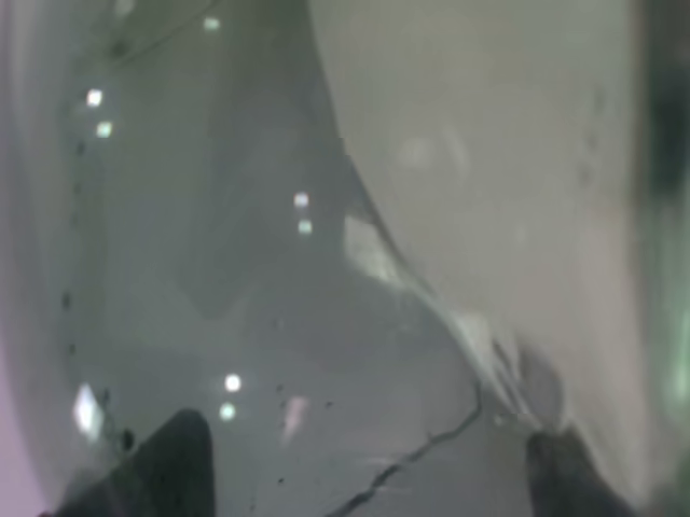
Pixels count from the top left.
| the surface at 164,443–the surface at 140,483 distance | 0.4 inches. |
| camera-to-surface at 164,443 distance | 4.1 inches. |
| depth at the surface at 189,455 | 4.0 inches. |
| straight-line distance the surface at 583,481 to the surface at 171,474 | 2.4 inches. |
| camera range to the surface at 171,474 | 3.8 inches. |
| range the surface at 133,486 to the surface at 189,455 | 0.5 inches. |
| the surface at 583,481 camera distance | 3.8 inches. |
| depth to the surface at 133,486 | 3.6 inches. |
